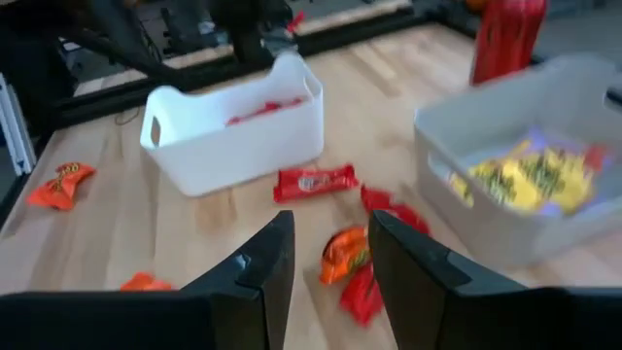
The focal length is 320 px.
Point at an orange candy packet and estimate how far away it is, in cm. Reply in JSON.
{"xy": [52, 194], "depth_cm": 37.7}
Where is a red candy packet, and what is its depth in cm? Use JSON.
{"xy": [303, 183], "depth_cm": 33.1}
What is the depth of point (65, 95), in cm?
57.4
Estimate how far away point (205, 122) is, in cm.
43.6
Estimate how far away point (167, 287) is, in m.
0.274
